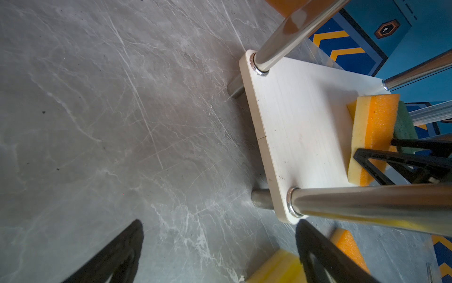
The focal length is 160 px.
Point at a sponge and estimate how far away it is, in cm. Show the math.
Position in the image: (375, 113)
Opposite edges: (352, 136), (390, 141)
Apparent span = √((390 - 352)² + (141 - 136)²) = 38 px
Actual span ≈ 5.6 cm
Depth = focal length × actual span / apparent span = 160 × 5.6 / 38 = 23.6 cm
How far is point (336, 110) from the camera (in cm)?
27.2
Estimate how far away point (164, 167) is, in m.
0.183
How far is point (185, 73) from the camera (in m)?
0.226
